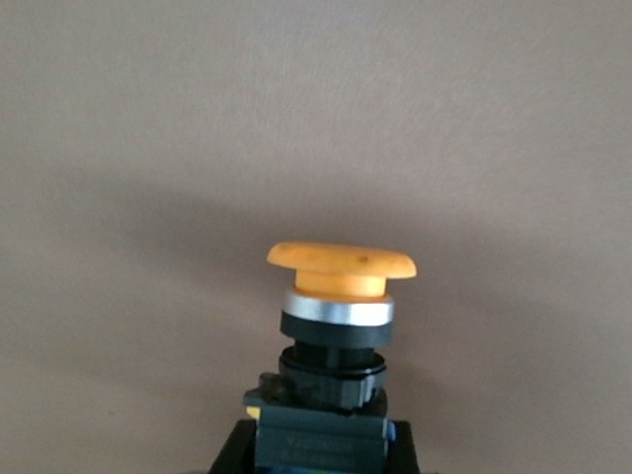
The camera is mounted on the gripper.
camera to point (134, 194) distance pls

20.6 cm

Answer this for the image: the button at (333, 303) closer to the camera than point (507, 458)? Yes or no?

Yes

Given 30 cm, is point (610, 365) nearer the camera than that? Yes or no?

Yes

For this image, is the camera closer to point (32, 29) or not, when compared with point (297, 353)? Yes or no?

No

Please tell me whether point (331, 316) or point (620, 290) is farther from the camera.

Point (620, 290)

